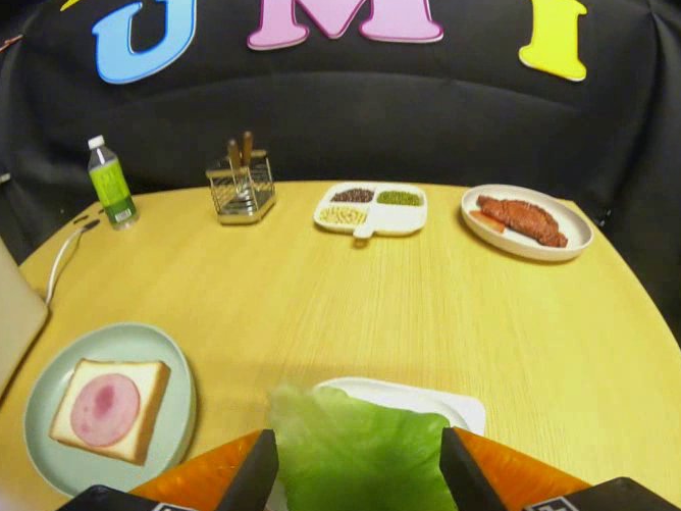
Q1. What's the z-distance of the spot at x=496, y=218 from the camera? Answer in inches.
A1. 17.5 inches

Q2. Would you say the spot at x=278, y=346 sits under 6.5 inches away from the camera? Write 1 for yes and 0 for no.
A2. 0

Q3. the spot at x=186, y=177 further from lens than the spot at x=506, y=357
Write 1 for yes and 0 for no.
A3. 1

